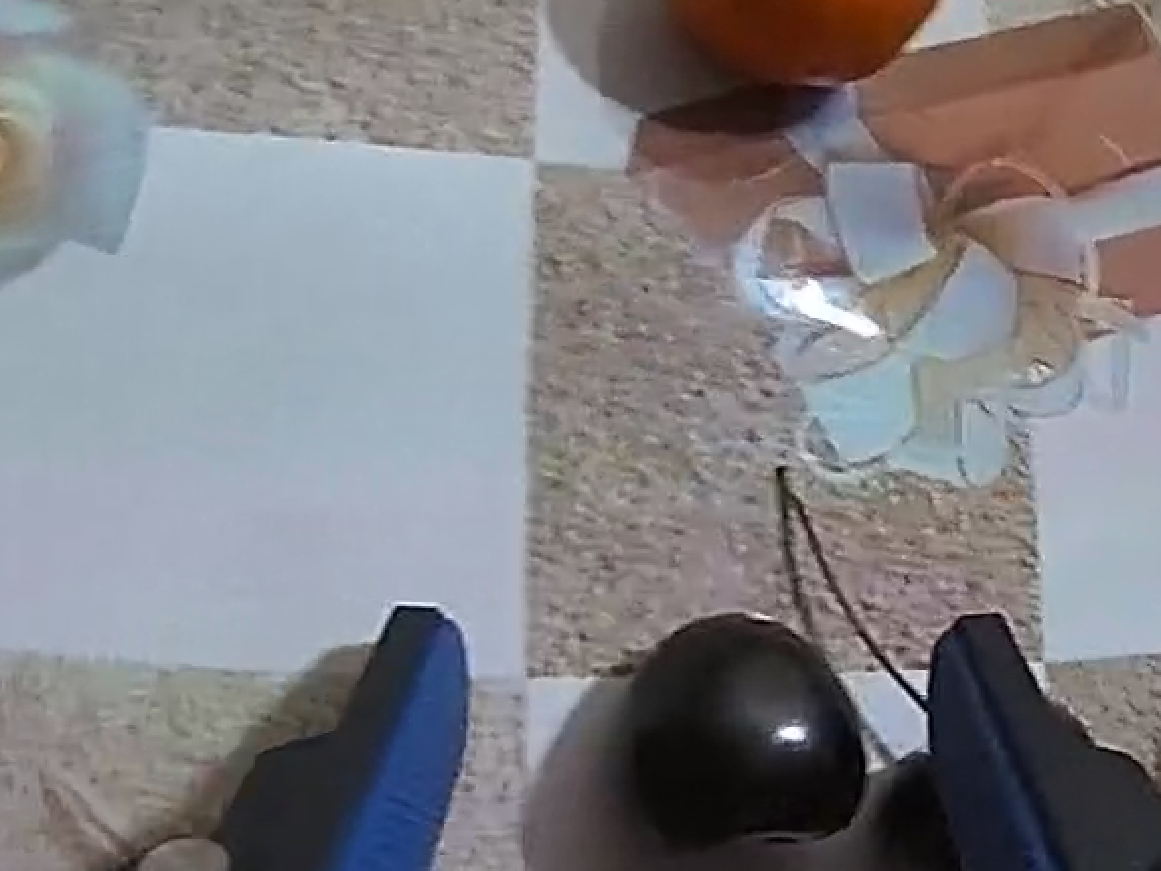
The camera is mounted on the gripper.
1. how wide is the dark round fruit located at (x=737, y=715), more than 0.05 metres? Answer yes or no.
no
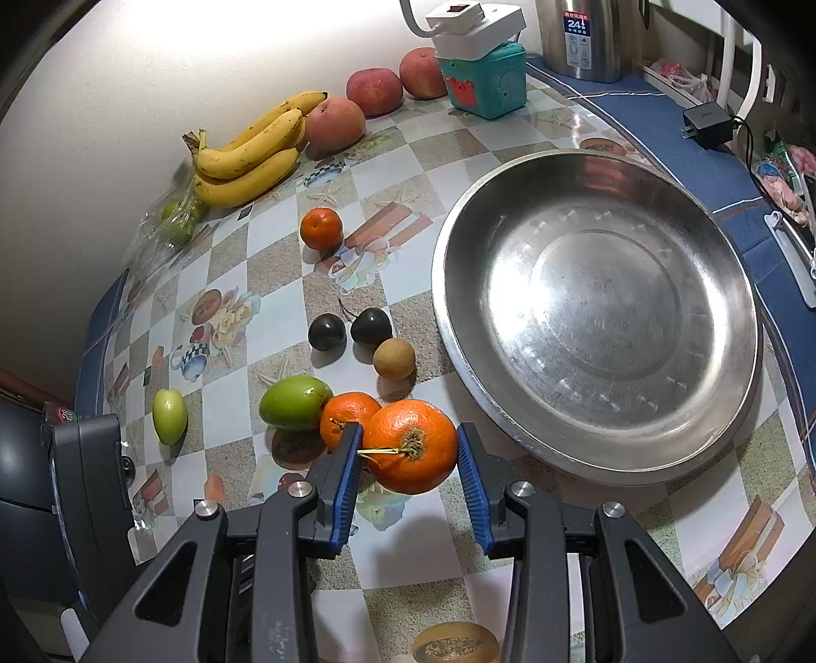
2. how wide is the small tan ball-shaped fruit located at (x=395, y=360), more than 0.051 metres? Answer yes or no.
no
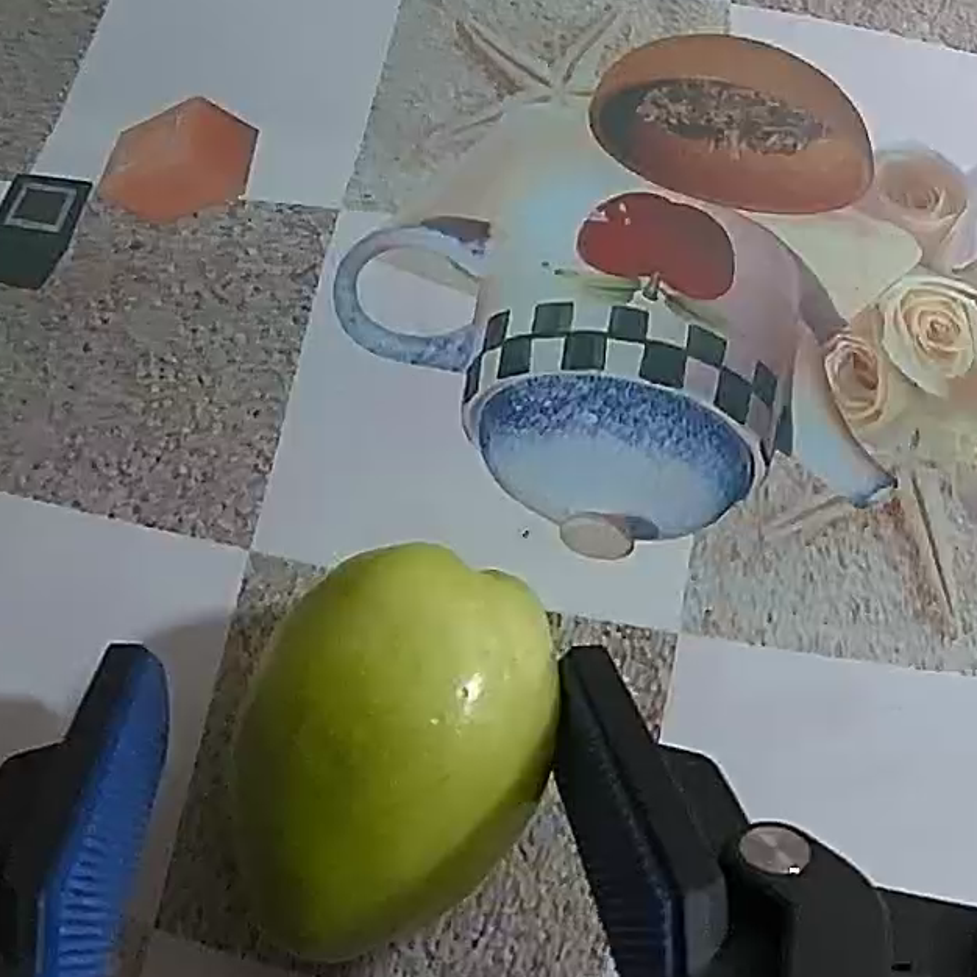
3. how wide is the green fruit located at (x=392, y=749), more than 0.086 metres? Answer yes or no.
no
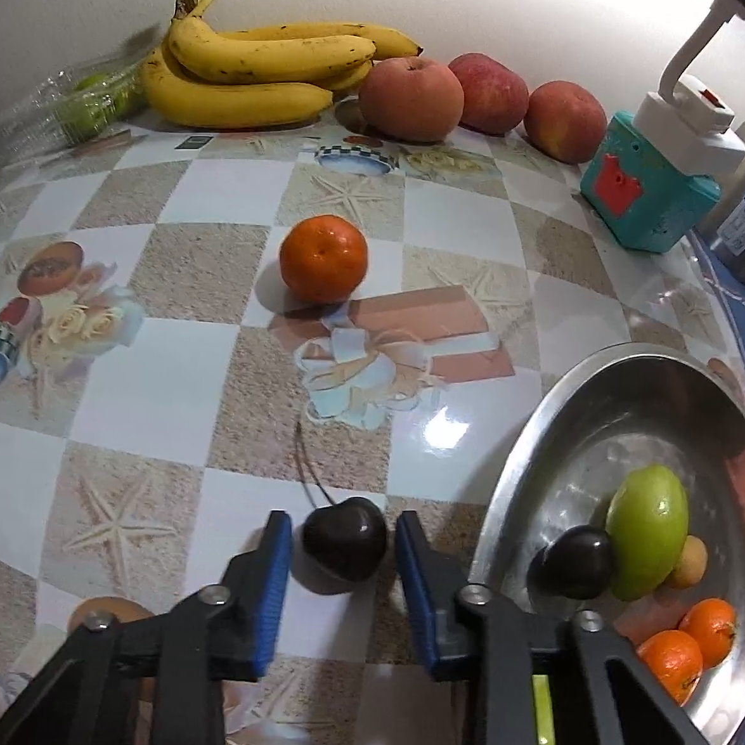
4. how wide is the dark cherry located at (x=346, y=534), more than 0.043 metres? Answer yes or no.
no
